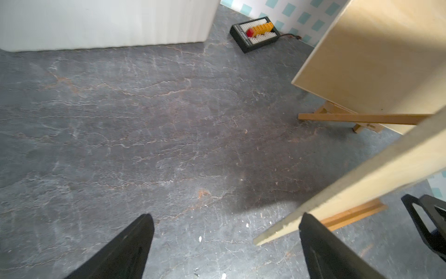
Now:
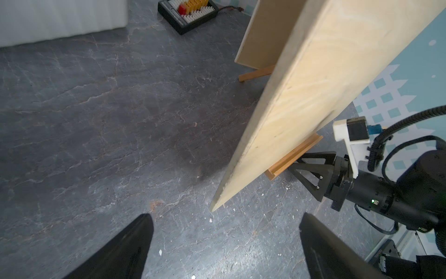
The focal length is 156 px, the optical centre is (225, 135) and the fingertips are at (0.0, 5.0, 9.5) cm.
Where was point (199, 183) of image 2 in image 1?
[241, 186]
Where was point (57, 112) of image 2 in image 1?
[147, 98]
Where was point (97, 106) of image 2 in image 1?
[174, 99]
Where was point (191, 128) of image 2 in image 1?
[242, 133]
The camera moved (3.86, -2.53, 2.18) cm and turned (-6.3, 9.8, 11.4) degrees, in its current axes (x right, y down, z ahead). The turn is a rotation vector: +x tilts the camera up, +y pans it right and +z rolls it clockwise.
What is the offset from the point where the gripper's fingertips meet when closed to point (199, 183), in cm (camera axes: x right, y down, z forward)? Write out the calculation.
Match in image 1: (241, 186)
Lens distortion: small
Without the rotation = (241, 186) rotated by (6.3, -9.8, -11.4) degrees = (222, 166)
Disparity in x = 222 - 199 = 23 px
Pixels from centre = 222 - 225 = -3 px
Depth = (focal length * move right - pixels from centre * move ahead) / disparity = (156 * 3.86 - (-3) * 2.18) / 23 = (602.16 - (-6.54)) / 23 = 608.7 / 23 = 26.5 cm
Right of the camera ~ -4.4 cm
Down from the camera ~ 7.7 cm
Offset = (right, down, depth) - fingertips = (-4.4, 7.7, 26.5) - (0.0, 5.0, 9.5) = (-4.4, 2.7, 17.0) cm
Between the fingers? no
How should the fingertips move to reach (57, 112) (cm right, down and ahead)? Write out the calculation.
Match in image 1: (147, 98)
Lens distortion: small
Without the rotation = (147, 98) rotated by (6.3, -9.8, -11.4) degrees = (98, 96)
Disparity in x = 98 - 57 = 41 px
Pixels from centre = 98 - 225 = -127 px
Depth = (focal length * move right - pixels from centre * move ahead) / disparity = (156 * 3.86 - (-127) * 2.18) / 41 = (602.16 - (-276.86)) / 41 = 879.02 / 41 = 21.4 cm
Right of the camera ~ -23.2 cm
Down from the camera ~ -2.9 cm
Offset = (right, down, depth) - fingertips = (-23.2, -2.9, 21.4) - (0.0, 5.0, 9.5) = (-23.2, -7.9, 11.9) cm
Between the fingers? no
